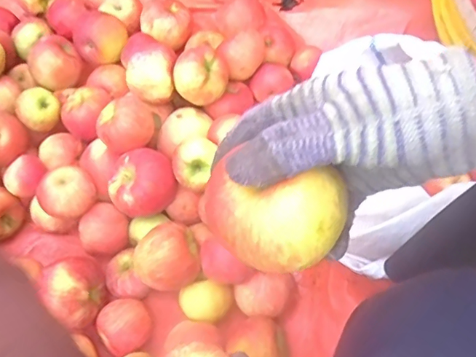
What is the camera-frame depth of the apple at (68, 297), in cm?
61.7
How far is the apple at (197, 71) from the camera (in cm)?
68.2
